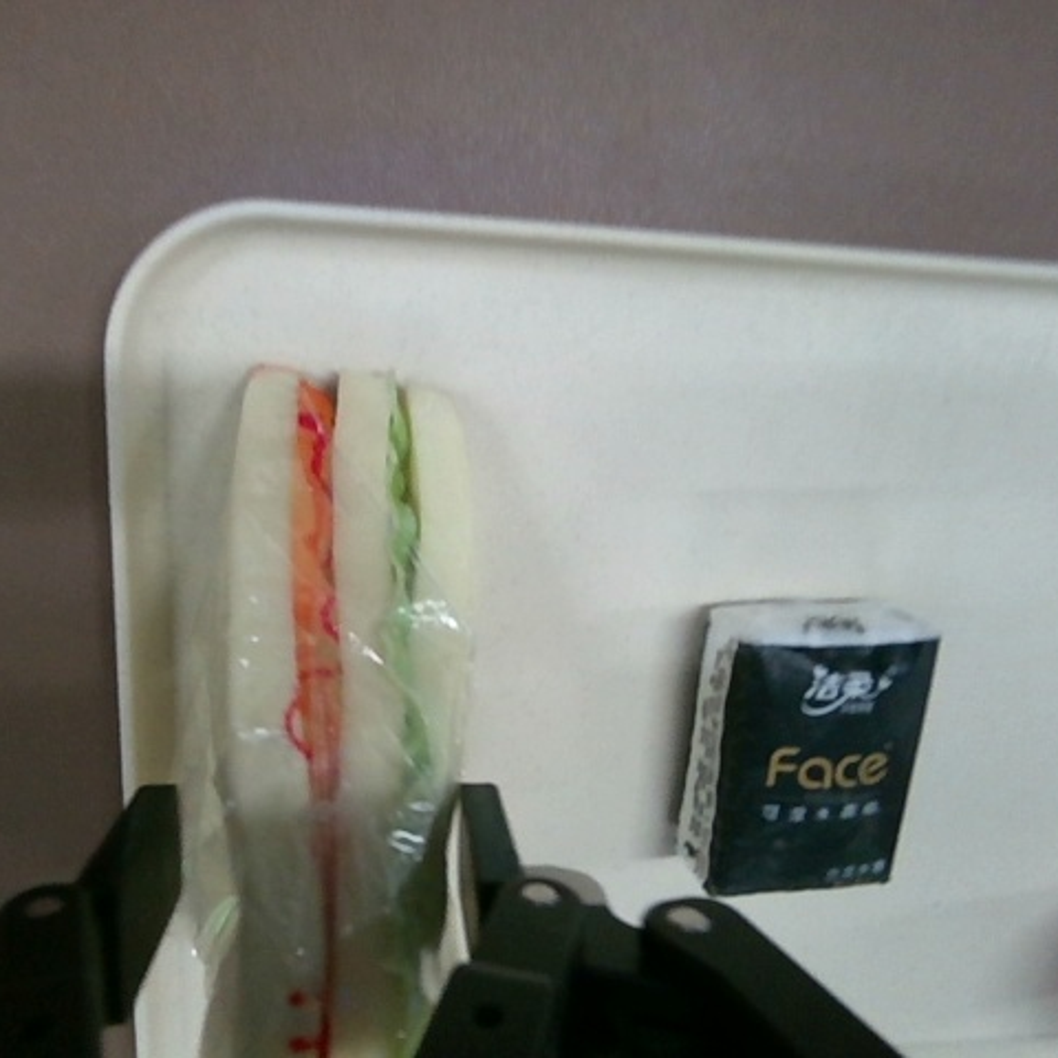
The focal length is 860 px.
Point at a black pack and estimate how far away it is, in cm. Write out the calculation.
Position in the image: (810, 746)
Endpoints: (786, 892), (828, 602)
Apparent span = √((828 − 786)² + (892 − 602)²) = 293 px
Physical span ≈ 7.7 cm
Depth = focal length × physical span ÷ apparent span = 860 × 7.7 ÷ 293 = 22.6 cm
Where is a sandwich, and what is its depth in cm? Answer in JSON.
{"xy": [344, 664], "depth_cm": 14.9}
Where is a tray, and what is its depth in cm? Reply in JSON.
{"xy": [818, 422], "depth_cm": 22.0}
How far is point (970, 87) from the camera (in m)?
0.20
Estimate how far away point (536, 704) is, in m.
0.23
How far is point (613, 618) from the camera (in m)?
0.23
